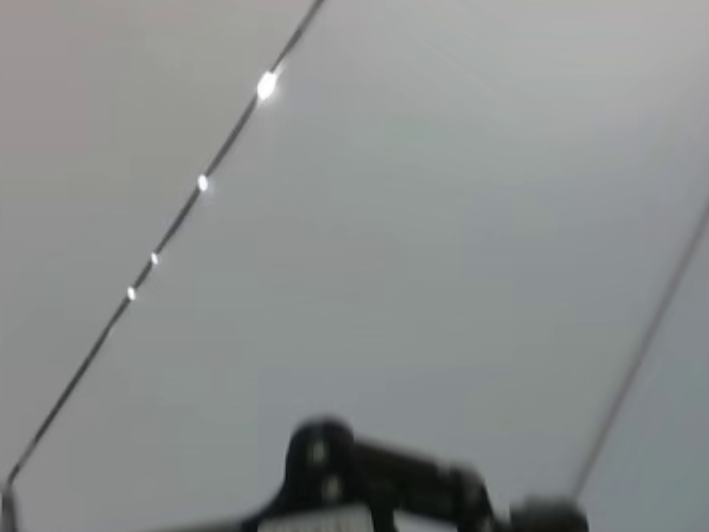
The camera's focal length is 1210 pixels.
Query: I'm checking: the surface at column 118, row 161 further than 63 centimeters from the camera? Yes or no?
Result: Yes
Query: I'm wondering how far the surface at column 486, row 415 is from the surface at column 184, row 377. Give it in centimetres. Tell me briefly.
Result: Somewhere around 23.1 centimeters.
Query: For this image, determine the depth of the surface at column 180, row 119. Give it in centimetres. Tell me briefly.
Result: 85.1 centimeters, roughly.
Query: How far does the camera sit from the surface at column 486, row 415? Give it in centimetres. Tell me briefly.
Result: About 90.5 centimeters from the camera.
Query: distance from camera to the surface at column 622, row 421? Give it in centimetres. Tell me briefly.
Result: Roughly 93.4 centimeters from the viewpoint.
